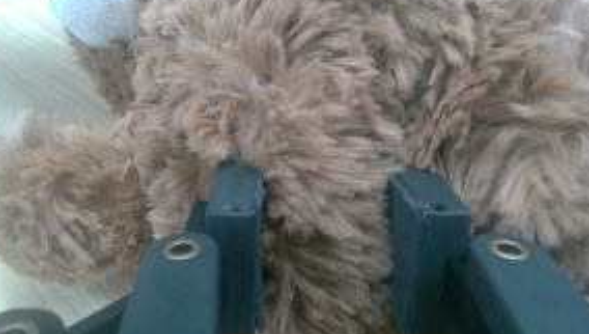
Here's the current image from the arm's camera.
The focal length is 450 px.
1. Could you estimate how far the spot at (444, 32) is from the camera?
1) 399 millimetres 2) 88 millimetres 3) 187 millimetres
2) 88 millimetres
2. How far is the spot at (424, 54) to the spot at (486, 279)?
1) 12 millimetres 2) 6 millimetres 3) 45 millimetres 4) 24 millimetres
3) 45 millimetres
3. The spot at (287, 71) to the spot at (581, 13), how far?
1) 100 millimetres 2) 165 millimetres 3) 61 millimetres 4) 37 millimetres
3) 61 millimetres
4. Would you say the spot at (287, 71) sits under 40 millimetres away from the camera?
1) Yes 2) No
2) No
5. Looking at this photo, what's the depth of the spot at (581, 13)?
1) 42 millimetres 2) 19 millimetres 3) 92 millimetres 4) 202 millimetres
3) 92 millimetres
